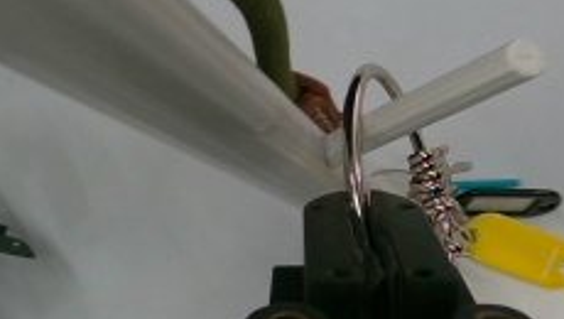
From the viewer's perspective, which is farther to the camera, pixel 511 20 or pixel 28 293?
pixel 28 293

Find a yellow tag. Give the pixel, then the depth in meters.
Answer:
(523, 246), 0.209 meters

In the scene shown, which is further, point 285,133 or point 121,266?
point 121,266

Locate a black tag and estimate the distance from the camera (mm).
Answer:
(511, 204), 226 mm

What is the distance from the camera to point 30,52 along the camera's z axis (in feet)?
0.189

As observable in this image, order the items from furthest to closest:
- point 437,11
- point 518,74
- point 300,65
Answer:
point 300,65
point 437,11
point 518,74

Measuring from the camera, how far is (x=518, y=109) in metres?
0.241

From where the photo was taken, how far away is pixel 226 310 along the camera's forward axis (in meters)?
0.274

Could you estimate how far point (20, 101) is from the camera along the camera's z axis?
37.0cm

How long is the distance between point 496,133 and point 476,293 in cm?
7.5

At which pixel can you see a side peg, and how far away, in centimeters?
(445, 92), 9.5 centimeters

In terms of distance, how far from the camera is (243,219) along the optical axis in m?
0.283

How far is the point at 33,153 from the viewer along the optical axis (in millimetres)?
355

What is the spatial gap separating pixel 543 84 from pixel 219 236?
177 mm

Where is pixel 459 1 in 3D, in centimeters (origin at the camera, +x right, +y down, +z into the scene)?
(8.8, -7.8, 26.6)

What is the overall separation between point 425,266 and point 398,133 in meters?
0.022

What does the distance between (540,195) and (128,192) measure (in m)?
0.222

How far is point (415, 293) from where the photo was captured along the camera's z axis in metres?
0.075

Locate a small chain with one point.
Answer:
[437, 199]

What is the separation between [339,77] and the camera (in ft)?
0.923

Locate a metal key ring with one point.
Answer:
(354,126)

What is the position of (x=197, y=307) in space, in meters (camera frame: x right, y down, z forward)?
(-0.045, 0.079, 0.281)
